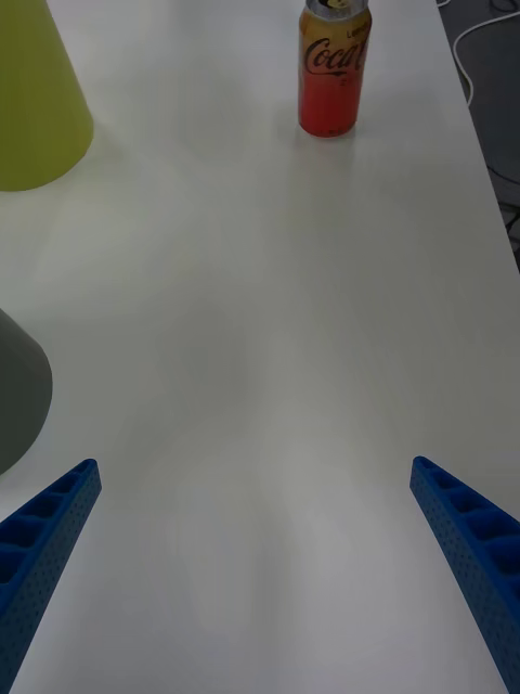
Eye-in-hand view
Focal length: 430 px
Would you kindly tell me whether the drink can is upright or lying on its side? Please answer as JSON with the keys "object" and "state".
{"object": "drink can", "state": "upright"}
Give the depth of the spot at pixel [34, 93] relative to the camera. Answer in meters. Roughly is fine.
0.38
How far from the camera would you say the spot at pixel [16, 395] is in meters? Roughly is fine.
0.32
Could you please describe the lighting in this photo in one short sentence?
The lighting is rather dim and soft, with faint shadows and a brighter sheen near the bottom of the photo.
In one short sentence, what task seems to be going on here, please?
A gripper with its fingers apart is over a table holding a few objects, perhaps about to pick one up, though the exact task isn't clear.
